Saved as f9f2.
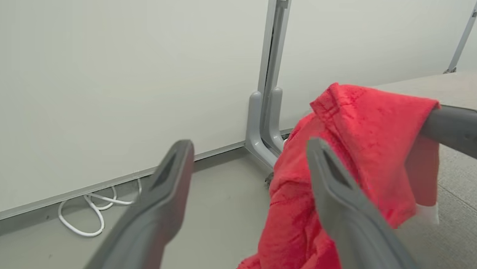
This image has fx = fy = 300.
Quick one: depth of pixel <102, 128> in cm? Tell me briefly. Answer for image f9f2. Its depth is about 67.0 centimeters.
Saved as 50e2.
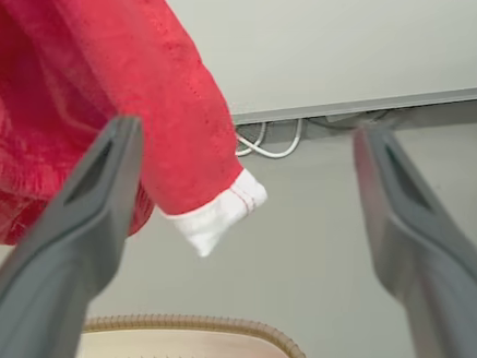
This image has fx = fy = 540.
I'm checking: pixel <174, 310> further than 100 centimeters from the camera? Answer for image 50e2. No
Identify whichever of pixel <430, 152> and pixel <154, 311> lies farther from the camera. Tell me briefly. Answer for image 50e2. That's pixel <430, 152>.
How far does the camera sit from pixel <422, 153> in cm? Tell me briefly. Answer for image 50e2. I'd estimate 79.8 centimeters.
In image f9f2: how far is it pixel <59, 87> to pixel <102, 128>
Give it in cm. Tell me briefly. That's roughly 12.1 centimeters.
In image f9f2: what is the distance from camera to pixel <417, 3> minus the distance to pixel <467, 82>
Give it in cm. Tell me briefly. 31.6 centimeters more distance.
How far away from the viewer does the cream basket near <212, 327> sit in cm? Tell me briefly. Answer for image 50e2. Somewhere near 47.0 centimeters.
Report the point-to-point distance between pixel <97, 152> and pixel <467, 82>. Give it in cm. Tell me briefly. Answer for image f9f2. ~89.8 centimeters
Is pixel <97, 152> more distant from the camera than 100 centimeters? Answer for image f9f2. No
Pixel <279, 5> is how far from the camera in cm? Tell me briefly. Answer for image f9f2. About 75.8 centimeters.
